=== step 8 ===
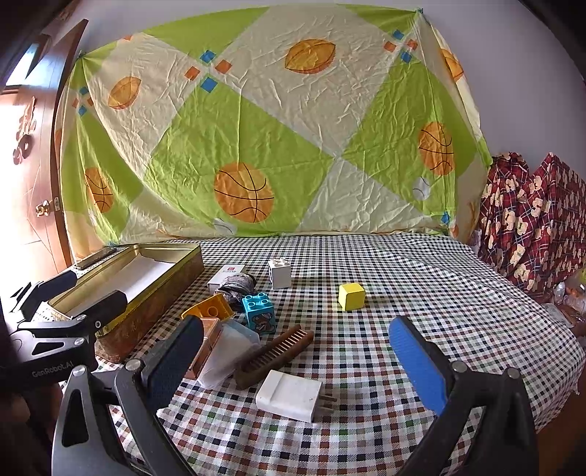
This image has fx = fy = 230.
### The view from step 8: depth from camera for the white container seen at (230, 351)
Roughly 7.7 inches from the viewpoint.

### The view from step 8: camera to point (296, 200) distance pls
Around 21.7 inches.

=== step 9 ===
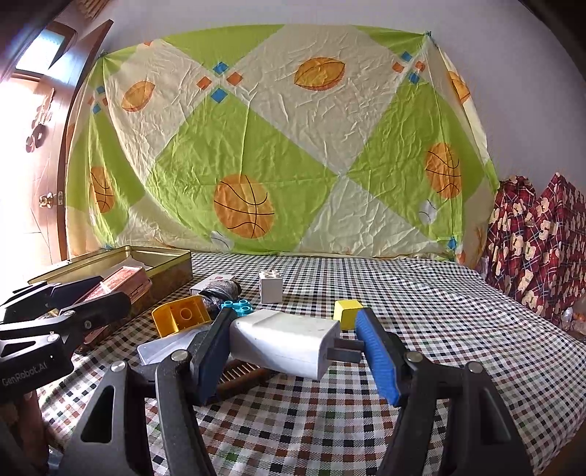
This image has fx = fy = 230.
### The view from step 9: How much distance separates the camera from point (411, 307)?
Depth: 11.8 inches.

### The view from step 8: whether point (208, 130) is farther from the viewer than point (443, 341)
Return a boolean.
true

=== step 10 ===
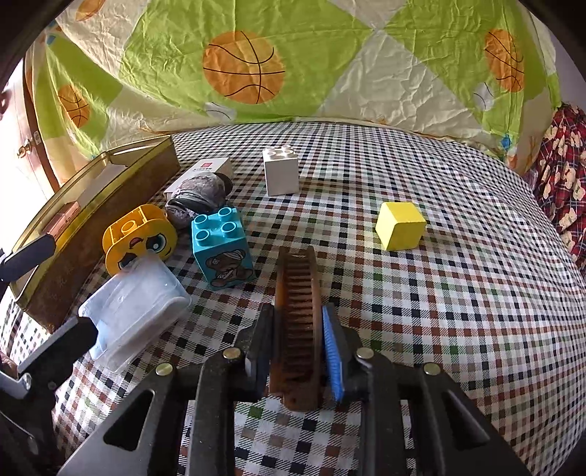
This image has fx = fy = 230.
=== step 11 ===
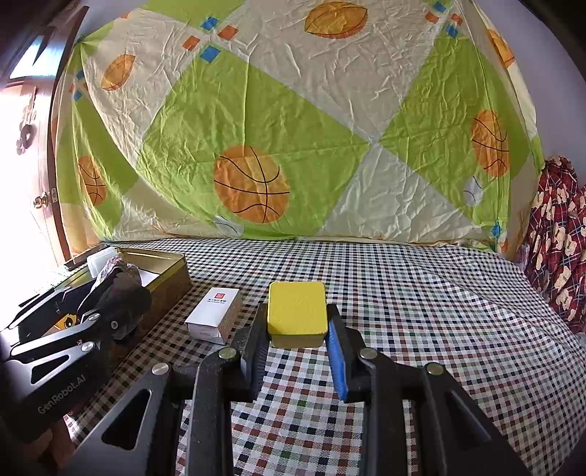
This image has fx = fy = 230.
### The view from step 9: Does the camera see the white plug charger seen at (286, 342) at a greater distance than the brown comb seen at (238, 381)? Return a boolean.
false

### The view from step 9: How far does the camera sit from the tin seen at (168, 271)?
Depth: 12.3 inches.

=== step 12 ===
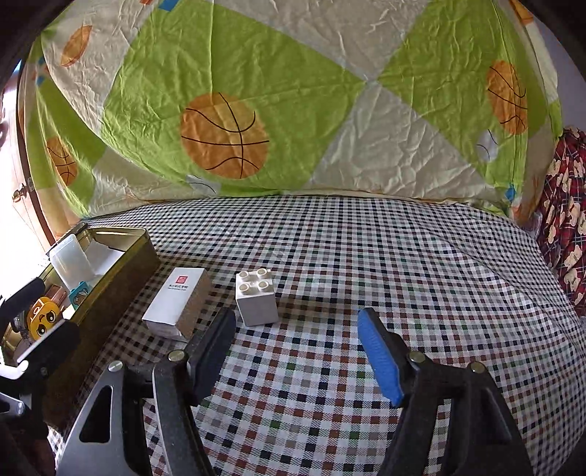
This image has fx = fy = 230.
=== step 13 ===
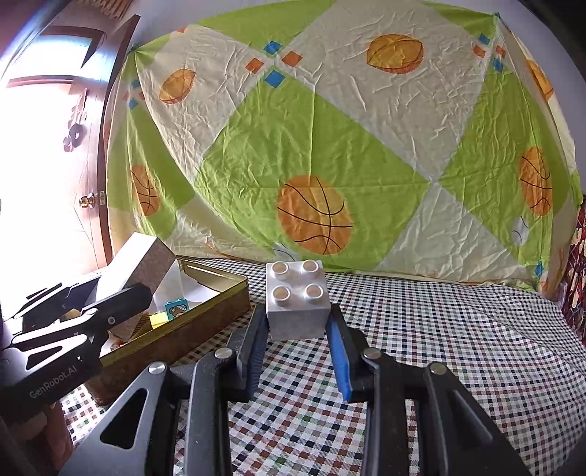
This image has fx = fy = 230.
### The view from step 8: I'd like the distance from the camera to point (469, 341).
Maybe 7.8 inches.

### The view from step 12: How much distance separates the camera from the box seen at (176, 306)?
Roughly 7.0 inches.

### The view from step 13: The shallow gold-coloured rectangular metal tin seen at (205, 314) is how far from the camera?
10.1 inches from the camera.

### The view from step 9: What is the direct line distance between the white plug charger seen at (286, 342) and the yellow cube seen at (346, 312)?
Around 6.6 inches, point to point.

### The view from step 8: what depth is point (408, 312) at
I'd estimate 10.9 inches.

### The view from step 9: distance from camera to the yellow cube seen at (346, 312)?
The camera is 9.6 inches from the yellow cube seen at (346, 312).

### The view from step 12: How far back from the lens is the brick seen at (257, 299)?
Roughly 6.8 inches.

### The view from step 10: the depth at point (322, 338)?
I'd say 4.2 inches.

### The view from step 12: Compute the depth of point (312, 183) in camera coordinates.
It's 14.5 inches away.

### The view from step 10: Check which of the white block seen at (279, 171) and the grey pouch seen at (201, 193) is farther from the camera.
That's the white block.

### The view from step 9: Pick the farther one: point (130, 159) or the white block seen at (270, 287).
Point (130, 159), by depth.

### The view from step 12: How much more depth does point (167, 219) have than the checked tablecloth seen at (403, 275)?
by 5.7 inches

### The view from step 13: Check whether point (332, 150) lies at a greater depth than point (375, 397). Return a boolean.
true

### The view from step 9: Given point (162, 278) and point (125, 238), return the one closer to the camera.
That's point (162, 278).

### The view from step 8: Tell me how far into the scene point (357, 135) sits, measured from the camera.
Maybe 19.6 inches.

